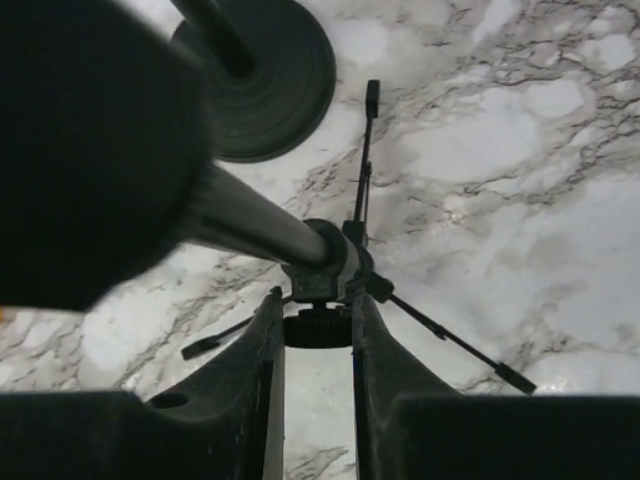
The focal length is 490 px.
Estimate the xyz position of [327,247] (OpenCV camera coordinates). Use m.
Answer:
(0.002, 0.002, 0.140)

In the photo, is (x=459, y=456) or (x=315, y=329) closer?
(x=459, y=456)

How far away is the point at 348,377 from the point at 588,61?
0.283m

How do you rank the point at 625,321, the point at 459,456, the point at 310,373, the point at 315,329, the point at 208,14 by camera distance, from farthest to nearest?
the point at 625,321 → the point at 208,14 → the point at 315,329 → the point at 310,373 → the point at 459,456

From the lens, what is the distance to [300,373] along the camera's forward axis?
0.089m

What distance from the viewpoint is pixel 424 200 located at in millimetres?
290

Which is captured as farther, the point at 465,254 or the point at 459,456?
the point at 465,254

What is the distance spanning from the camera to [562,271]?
0.896ft

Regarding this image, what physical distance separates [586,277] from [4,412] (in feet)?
0.963

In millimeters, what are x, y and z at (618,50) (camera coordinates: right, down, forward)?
(178, -113, 281)

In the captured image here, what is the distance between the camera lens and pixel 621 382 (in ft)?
0.859

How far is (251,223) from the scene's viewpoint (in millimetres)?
86

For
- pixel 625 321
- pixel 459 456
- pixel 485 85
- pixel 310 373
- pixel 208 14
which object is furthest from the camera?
pixel 485 85

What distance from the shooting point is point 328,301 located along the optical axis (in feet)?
0.456

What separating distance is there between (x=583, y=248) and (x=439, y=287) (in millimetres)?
85

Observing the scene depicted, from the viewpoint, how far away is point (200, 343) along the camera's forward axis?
29.9 centimetres

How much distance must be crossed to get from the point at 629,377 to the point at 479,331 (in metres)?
0.085

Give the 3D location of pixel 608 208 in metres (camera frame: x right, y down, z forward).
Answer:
(0.166, -0.018, 0.273)

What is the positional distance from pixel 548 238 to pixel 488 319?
5.8 cm

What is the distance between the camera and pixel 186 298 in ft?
1.006

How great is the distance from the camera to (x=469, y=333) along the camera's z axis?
10.93 inches

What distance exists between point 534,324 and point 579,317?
25 millimetres

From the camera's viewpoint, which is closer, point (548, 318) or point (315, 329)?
point (315, 329)
